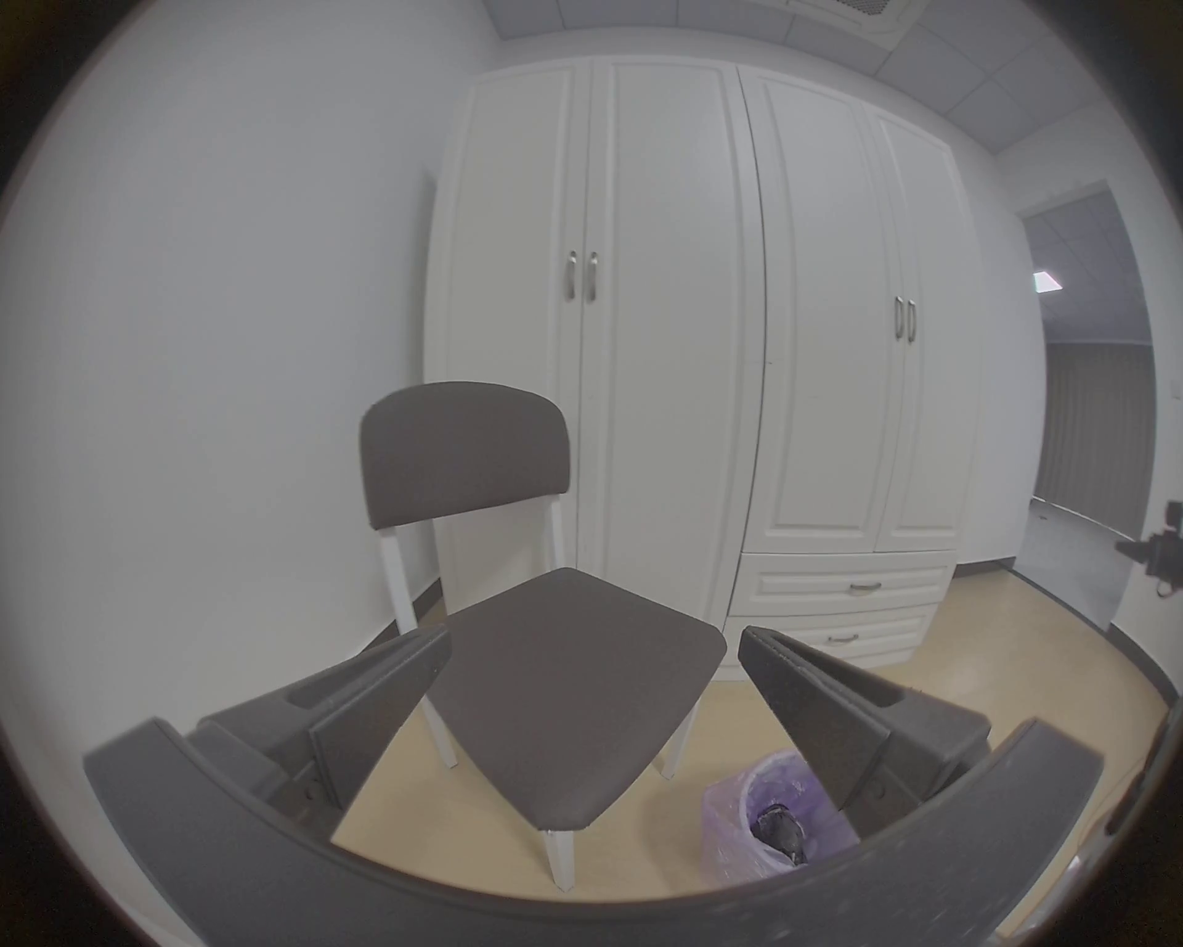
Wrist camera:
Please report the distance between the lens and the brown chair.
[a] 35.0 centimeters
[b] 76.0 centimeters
[a] 35.0 centimeters
